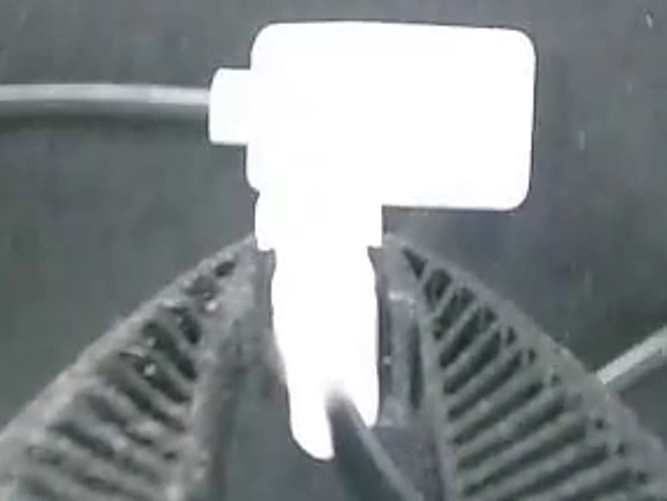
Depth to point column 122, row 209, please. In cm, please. Roughly 20.0 centimetres
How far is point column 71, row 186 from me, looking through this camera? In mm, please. Roughly 199 millimetres
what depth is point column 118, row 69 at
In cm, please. Roughly 19.7 centimetres
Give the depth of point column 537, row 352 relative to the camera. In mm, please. Roughly 107 millimetres
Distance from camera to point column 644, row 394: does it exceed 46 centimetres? No
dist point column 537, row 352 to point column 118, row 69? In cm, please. Roughly 11.7 centimetres
